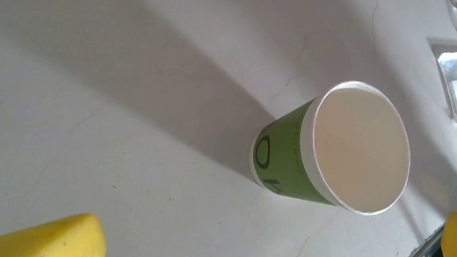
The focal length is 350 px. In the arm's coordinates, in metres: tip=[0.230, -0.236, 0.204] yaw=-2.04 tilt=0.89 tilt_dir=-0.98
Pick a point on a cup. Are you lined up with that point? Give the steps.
Cup: pixel (337, 151)
Spot straight below the gripper: (138, 218)
Error right in the image ≈ 0.140 m
Error up in the image ≈ 0.050 m
Image right, in the arm's axes = (cos(yaw), sin(yaw)) = (cos(-2.04), sin(-2.04)) = (-0.452, -0.892)
Image up, in the arm's axes = (-sin(yaw), cos(yaw)) = (0.892, -0.452)
Move = error right × image right + error up × image up = 0.140 × (-0.452, -0.892) + 0.050 × (0.892, -0.452) = (-0.019, -0.147) m
New position = tip + move = (0.230, -0.236) + (-0.019, -0.147) = (0.211, -0.383) m
Length of the move = √((-0.019)² + (-0.147)²) = 0.148 m
Lined up (within 0.02 m)? 0.148 ≥ 0.02, so no
